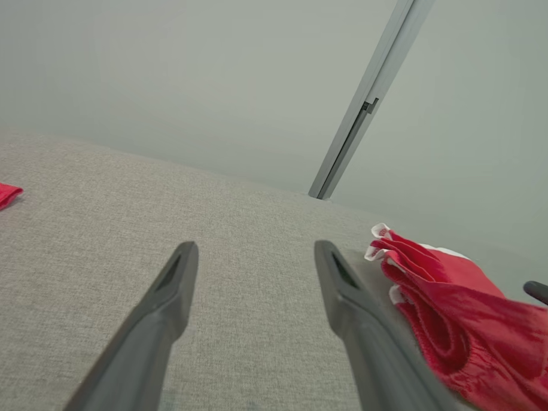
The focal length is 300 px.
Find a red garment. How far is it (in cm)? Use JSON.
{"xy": [527, 380], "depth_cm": 19.2}
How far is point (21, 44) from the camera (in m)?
0.515
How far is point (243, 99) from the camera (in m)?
0.615
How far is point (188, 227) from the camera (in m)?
0.269
